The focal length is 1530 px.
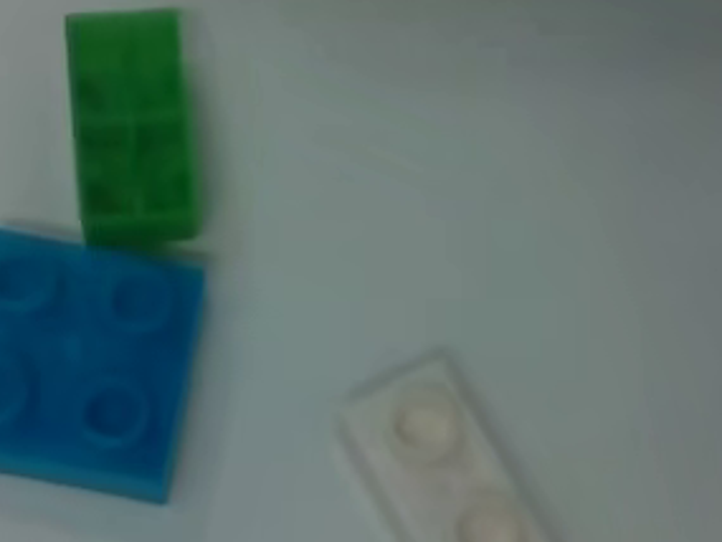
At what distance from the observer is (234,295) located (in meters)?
0.209

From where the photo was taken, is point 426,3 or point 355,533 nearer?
point 355,533

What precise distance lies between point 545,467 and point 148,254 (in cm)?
6.1

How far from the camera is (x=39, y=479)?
195mm

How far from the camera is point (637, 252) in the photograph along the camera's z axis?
217 mm

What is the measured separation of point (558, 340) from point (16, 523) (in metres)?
0.077

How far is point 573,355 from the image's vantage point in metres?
0.210

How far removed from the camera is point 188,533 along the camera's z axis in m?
0.196

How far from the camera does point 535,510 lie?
0.201m

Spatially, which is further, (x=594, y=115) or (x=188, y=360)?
(x=594, y=115)

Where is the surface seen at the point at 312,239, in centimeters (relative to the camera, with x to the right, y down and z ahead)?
(-0.7, -0.4, 21.3)

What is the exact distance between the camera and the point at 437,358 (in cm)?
20.8

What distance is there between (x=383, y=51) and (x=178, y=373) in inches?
2.40

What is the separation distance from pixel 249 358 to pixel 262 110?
0.124 feet

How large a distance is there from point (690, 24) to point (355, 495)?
88 mm

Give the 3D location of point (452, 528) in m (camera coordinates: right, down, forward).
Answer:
(0.011, 0.032, 0.192)

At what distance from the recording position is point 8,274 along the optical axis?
0.197 metres

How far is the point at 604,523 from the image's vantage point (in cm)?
20.1

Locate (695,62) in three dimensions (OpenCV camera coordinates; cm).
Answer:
(4.9, -3.0, 23.0)

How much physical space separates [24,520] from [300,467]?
3.6cm

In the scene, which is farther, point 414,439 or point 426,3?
point 426,3
